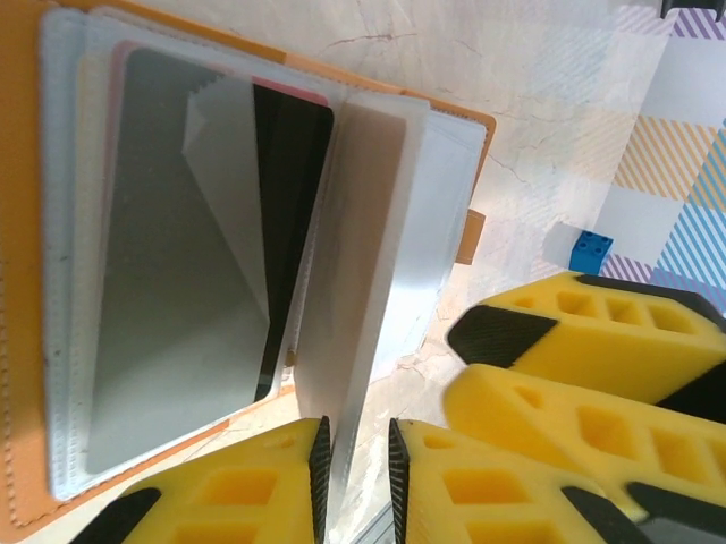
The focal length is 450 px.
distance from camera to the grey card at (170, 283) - 9 cm.
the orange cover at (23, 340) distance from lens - 8 cm.
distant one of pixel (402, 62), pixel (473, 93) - Pixel (473, 93).
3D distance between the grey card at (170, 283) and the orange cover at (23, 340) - 3 cm.
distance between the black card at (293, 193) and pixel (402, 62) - 6 cm.
